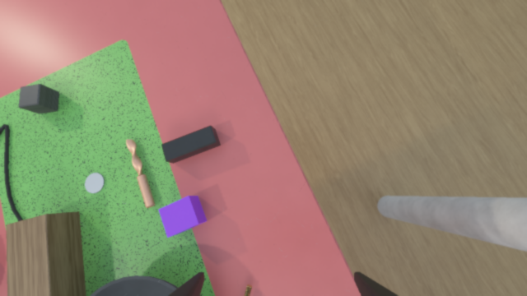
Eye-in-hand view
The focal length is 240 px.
How much farther forward along the gripper's pointing direction is the drill bit than the fingertips?

13.8 cm.

Can you confirm the jaws are lined up with the block at 182,215 to within 4 cm? Return a boolean.

False

Is the spot at 93,82 positioned less than 20 cm from the arm's fingertips? Return a boolean.

False

Tell me the along-axis distance from the gripper's tips to the coin.

15.0 cm.

What left-right shift would put the TCP in line with the block at 45,256?

23.7 cm left.

Straight-line distance, gripper fingertips to the spot at 72,245?

26.4 cm.

Exercise: find the lateral displacement from the fingertips to the coin.

22.3 cm left.

Is the separation between the cube at 39,99 and the tool tip below 30 cm? Return a boolean.

False

